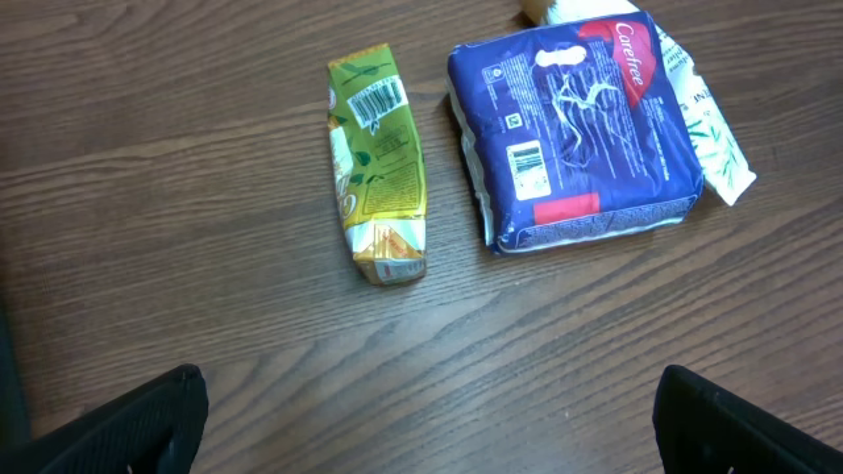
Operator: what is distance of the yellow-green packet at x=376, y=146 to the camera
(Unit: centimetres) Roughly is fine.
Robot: Around 25 cm
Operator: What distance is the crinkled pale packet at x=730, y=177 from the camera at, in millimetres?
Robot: Around 268 mm
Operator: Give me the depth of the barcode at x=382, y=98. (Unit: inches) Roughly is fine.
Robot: Around 10 in
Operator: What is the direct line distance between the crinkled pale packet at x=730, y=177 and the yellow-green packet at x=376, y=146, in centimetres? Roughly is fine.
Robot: Around 22 cm
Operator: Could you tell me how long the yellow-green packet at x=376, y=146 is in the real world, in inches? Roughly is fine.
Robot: Around 5 in
